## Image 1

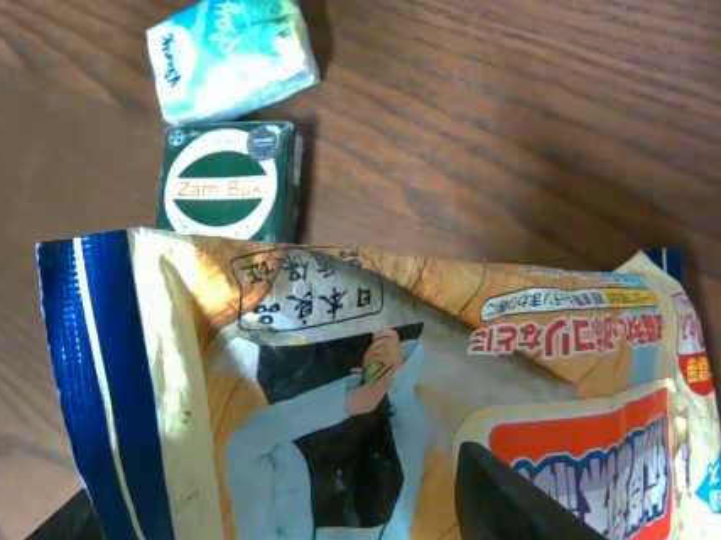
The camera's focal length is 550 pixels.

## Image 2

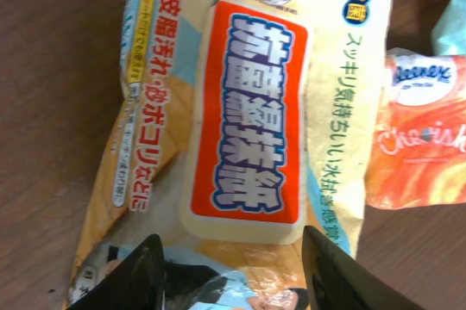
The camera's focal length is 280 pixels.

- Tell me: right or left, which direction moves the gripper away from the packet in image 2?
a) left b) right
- a) left
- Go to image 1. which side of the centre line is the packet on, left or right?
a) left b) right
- a) left
